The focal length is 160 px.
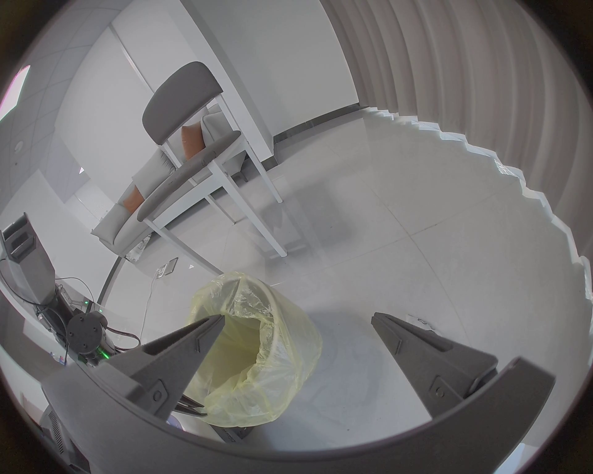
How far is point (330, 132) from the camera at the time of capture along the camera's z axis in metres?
1.331

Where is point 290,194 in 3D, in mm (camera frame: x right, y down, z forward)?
(-32, -241, 890)

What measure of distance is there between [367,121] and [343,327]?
1650 mm

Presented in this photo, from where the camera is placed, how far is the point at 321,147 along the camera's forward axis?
116.1 cm

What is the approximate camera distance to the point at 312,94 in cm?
138.5

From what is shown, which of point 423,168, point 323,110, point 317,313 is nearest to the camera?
point 317,313

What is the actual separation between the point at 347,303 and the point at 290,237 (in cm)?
36.1

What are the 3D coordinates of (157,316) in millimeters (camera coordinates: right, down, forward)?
(-852, 488, 732)

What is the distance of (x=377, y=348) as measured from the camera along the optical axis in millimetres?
318

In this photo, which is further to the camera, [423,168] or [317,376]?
[423,168]

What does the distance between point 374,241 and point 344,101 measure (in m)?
1.860

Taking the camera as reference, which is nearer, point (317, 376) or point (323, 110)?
point (317, 376)

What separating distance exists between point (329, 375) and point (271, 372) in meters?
0.237

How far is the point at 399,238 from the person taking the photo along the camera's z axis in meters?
0.468

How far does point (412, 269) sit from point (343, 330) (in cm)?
26.1

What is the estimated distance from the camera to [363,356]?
1.047 feet

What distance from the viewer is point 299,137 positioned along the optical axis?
5.122 feet

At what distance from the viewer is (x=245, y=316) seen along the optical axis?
0.836 feet

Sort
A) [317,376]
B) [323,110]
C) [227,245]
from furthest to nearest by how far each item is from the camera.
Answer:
[323,110] > [227,245] > [317,376]

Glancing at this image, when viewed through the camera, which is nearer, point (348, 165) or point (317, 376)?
point (317, 376)

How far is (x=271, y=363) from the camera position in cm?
18.6

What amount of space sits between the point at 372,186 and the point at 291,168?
0.644 metres

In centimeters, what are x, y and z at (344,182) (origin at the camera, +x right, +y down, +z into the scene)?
(24.2, -27.9, 76.6)
